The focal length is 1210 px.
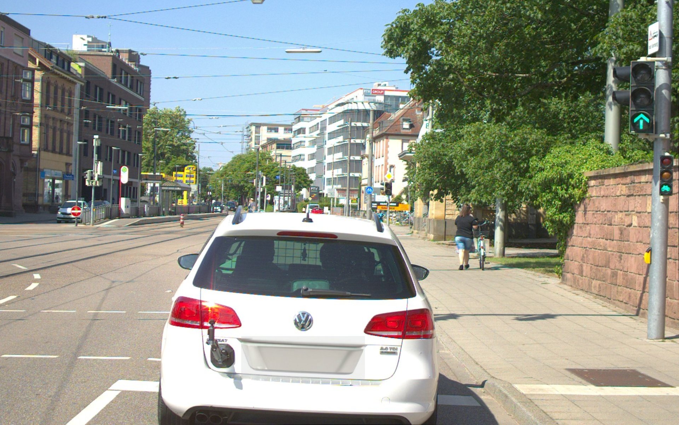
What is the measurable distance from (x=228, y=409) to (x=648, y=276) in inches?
461

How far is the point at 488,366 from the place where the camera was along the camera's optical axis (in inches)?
468

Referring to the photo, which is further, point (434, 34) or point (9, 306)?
point (434, 34)

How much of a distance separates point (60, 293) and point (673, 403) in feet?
39.5

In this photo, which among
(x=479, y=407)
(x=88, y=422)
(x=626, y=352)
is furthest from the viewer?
(x=626, y=352)

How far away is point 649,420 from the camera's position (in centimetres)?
838

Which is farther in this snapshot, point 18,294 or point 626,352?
point 18,294

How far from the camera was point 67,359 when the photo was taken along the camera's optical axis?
11.3 m

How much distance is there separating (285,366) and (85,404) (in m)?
2.55

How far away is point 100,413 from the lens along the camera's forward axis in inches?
337

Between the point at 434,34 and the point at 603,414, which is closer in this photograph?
the point at 603,414

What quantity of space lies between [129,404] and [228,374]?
252 cm

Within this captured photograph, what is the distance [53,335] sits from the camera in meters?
13.3

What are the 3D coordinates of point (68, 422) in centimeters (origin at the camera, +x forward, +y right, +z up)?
(808, -180, -142)

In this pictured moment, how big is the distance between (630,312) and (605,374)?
268 inches

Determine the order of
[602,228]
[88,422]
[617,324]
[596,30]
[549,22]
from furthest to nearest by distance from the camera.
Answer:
[596,30], [549,22], [602,228], [617,324], [88,422]

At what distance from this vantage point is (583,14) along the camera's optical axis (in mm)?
23142

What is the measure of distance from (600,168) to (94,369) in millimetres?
12214

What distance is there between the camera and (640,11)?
21326mm

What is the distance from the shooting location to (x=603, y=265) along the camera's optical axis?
19.8 m

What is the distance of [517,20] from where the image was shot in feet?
80.2

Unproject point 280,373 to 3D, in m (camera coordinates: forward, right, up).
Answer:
(6.57, -0.31, -0.89)

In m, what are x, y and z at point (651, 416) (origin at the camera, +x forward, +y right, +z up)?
(8.53, 2.21, -1.45)
